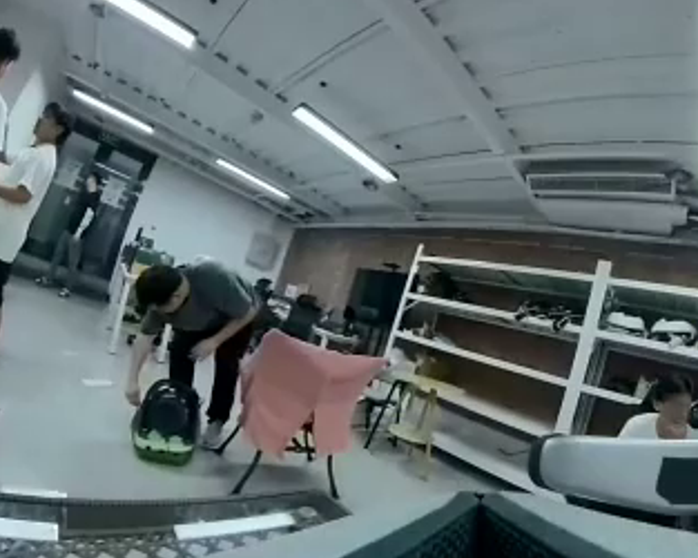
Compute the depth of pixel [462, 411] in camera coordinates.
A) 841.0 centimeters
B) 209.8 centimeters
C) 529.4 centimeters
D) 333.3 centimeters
D
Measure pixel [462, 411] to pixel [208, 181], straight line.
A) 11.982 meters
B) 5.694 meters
B
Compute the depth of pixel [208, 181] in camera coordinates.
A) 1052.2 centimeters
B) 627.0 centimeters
B
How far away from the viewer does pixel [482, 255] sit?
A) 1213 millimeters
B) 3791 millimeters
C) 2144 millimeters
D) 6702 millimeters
B
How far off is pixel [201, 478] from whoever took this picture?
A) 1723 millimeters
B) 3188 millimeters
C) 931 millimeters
A
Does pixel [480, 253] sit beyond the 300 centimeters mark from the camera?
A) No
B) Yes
B
